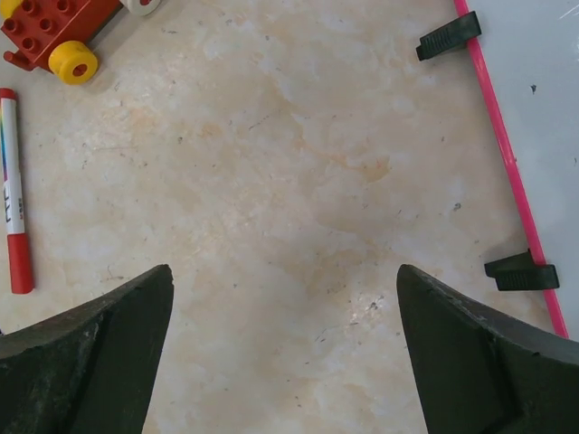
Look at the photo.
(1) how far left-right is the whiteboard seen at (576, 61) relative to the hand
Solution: 14.0 centimeters right, more or less.
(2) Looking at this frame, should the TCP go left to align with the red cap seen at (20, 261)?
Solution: Yes
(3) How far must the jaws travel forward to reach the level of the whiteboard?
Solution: 9.8 centimeters in the pointing direction.
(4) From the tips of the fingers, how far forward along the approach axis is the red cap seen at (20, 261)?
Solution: Looks like 7.0 centimeters.
